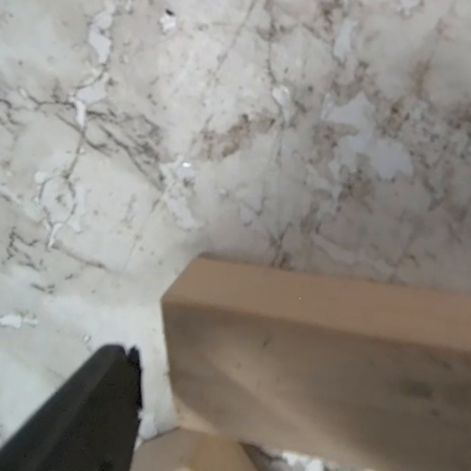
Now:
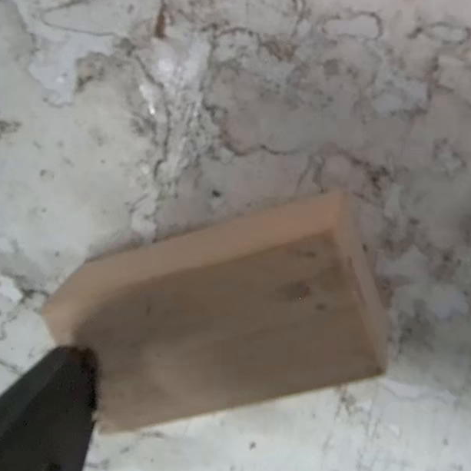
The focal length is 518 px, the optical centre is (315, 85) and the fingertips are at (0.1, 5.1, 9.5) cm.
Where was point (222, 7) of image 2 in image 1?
out of view
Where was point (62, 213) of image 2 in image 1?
[27, 20]
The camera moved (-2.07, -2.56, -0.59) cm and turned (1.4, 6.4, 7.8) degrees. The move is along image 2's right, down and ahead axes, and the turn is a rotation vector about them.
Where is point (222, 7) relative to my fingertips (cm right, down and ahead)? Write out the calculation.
Same point in image 1: out of view, so can't triangulate
Depth by eye ≈ 9.2 cm
Right of the camera = (x - centre x) * depth / focal length = (222 - 315) * 9.2 / 518 = -1.7 cm
Down from the camera = (y - centre y) * depth / focal length = (7 - 85) * 9.2 / 518 = -1.4 cm
From the fingertips = (right, down, depth) - fingertips = (-1.7, -1.4, 9.2) - (0.1, 5.1, 9.5) = (-1.8, -6.5, -0.3) cm
Between the fingers? no
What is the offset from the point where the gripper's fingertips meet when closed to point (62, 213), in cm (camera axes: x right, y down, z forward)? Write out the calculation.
Same point in image 1: (27, 20)
Lens distortion: small, but non-square pixels can throw off triangulation
Depth by eye ≈ 10.6 cm
Right of the camera ≈ -5.2 cm
Down from the camera ≈ 2.4 cm
From the fingertips = (right, down, depth) - fingertips = (-5.2, 2.4, 10.6) - (0.1, 5.1, 9.5) = (-5.3, -2.7, 1.1) cm
Between the fingers? no
